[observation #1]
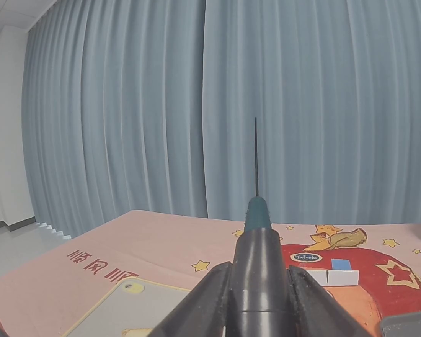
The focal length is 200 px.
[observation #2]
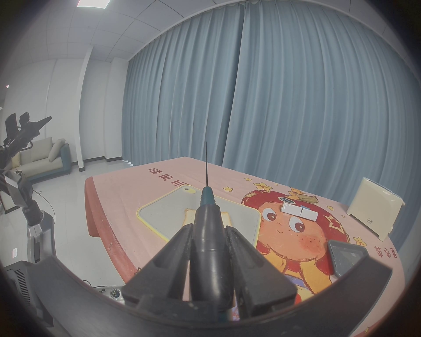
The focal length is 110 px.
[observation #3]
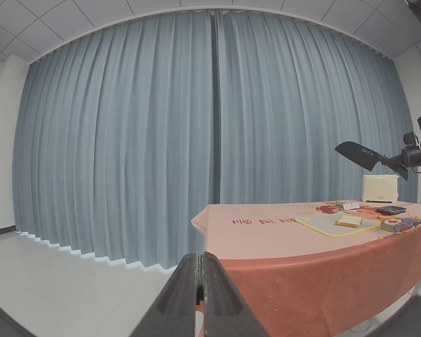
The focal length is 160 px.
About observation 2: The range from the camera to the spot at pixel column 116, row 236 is 0.152m.
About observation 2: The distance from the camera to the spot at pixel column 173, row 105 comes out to 1.428m.
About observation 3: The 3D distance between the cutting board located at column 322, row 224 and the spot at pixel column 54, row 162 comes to 2.336m.
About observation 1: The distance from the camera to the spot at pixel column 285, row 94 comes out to 0.916m.
